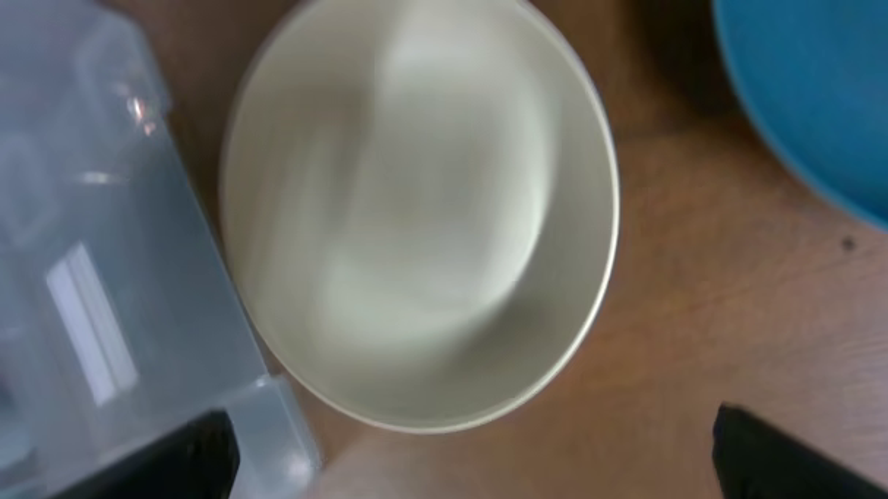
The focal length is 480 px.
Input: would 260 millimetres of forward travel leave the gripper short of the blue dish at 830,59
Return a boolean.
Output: False
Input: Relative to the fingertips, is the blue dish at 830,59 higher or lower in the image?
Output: Higher
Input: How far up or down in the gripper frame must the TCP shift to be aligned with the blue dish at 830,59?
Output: Up by 67 millimetres
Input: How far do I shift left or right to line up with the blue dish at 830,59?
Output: Right by 137 millimetres
